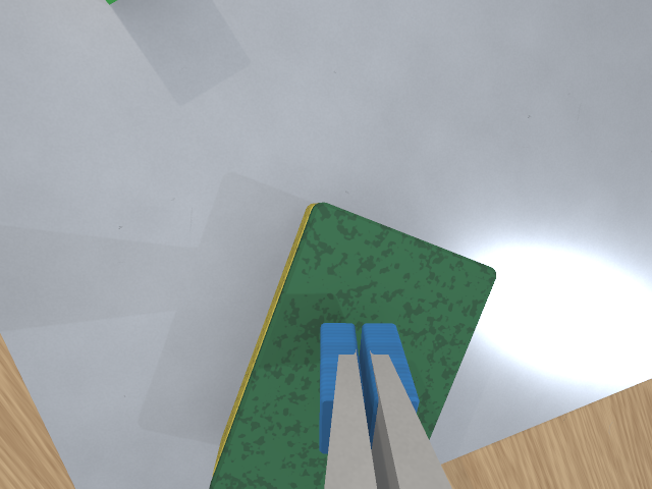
From where the picture was taken, the sponge at [358, 291] is about 0.089 m away.
Looking at the surface at [40, 59] and the surface at [545, 137], what sits nearer the lens is the surface at [40, 59].
Measured from the camera, the farther of the surface at [335, 225] and the surface at [585, 429] is the surface at [585, 429].
Between the surface at [354, 299] and the surface at [475, 53], the one more in the foreground is the surface at [354, 299].
